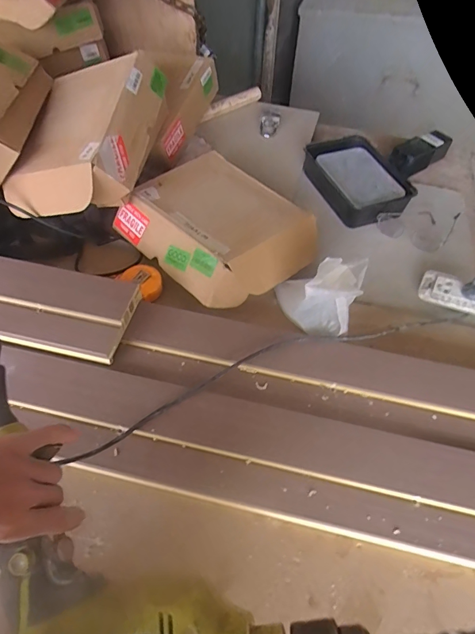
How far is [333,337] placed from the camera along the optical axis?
0.58 m

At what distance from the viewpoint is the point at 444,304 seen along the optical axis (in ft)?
2.16

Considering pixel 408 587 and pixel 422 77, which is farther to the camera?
pixel 422 77

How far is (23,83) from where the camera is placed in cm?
71.1

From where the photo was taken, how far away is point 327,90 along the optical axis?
2.04 metres

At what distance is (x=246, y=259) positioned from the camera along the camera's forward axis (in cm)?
60.0

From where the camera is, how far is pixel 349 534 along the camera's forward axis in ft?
1.43

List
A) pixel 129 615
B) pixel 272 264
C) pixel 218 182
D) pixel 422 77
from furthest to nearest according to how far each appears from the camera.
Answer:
1. pixel 422 77
2. pixel 218 182
3. pixel 272 264
4. pixel 129 615

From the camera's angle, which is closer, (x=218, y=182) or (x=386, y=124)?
(x=218, y=182)

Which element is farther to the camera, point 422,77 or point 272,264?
point 422,77

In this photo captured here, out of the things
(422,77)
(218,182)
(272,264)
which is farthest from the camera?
(422,77)

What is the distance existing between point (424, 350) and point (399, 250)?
0.24 metres

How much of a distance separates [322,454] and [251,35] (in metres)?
2.03

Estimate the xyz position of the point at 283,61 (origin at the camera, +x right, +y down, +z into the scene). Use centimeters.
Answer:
(22.7, -125.3, 195.2)

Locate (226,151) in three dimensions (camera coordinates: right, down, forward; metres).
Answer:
(-0.027, -0.398, 0.955)

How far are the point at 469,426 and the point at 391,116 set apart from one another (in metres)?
1.98

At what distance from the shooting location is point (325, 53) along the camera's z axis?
1938 millimetres

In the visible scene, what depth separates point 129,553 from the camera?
1.427 feet

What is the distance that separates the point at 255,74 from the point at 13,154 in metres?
1.69

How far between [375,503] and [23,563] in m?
0.35

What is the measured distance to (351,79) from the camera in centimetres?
198.6

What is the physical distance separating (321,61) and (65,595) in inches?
89.88

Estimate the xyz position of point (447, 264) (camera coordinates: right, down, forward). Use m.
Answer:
(0.385, -0.095, 0.728)
